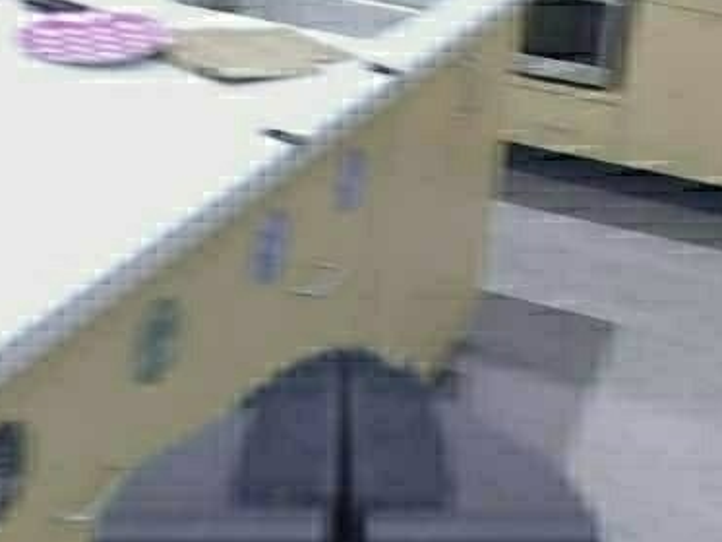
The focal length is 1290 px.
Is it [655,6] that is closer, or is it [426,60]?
[426,60]

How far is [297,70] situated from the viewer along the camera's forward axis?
5.702 ft

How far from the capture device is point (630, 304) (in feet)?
11.085

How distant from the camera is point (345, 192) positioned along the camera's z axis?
177.1cm

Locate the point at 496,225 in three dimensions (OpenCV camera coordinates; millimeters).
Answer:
(400, -134, 3792)

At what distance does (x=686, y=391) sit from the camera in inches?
115.90

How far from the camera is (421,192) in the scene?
7.231 feet

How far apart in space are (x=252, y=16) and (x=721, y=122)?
215.9 cm

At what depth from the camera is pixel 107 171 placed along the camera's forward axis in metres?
1.316

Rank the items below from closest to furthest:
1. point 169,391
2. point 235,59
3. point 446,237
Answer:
point 169,391, point 235,59, point 446,237

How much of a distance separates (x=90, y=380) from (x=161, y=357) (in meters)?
0.153

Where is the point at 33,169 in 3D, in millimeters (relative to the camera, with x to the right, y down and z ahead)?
(-330, -103, 1300)

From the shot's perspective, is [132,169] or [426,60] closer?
[132,169]

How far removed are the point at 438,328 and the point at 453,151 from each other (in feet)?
1.431

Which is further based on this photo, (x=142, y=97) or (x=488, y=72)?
(x=488, y=72)

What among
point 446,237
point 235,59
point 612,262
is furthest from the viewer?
point 612,262

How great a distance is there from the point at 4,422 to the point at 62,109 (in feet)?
1.876

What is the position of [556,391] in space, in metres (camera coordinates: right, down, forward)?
(0.438, 0.271, 2.857)

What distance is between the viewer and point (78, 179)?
1284 millimetres

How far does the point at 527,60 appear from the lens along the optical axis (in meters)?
4.200

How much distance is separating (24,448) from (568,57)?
3.374m

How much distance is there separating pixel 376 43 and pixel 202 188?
750mm

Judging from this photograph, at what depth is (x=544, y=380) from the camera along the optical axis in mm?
2901
